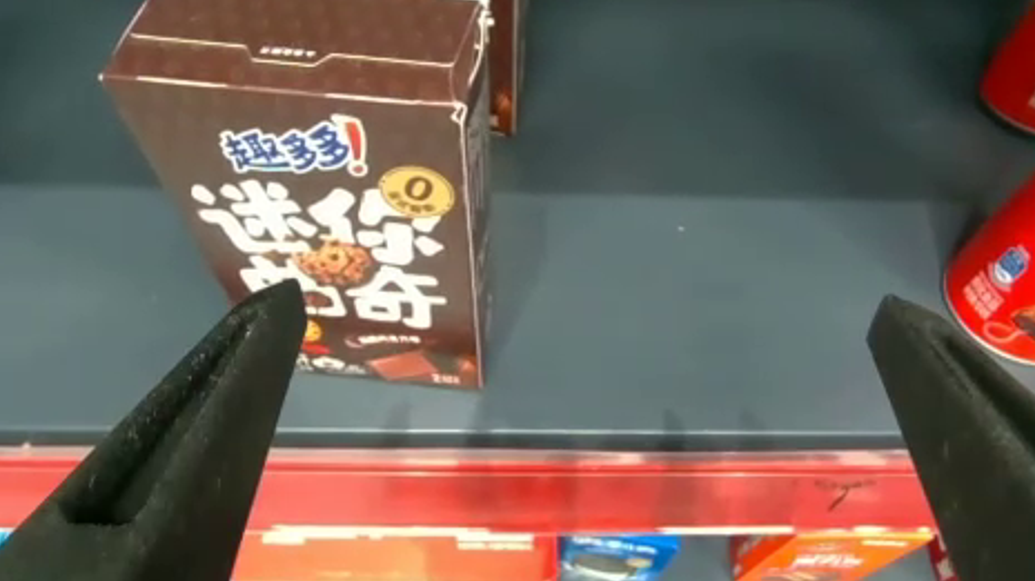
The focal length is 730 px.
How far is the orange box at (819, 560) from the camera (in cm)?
64.5
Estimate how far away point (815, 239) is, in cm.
35.0
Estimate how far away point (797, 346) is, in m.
0.320
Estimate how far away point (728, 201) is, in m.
0.361
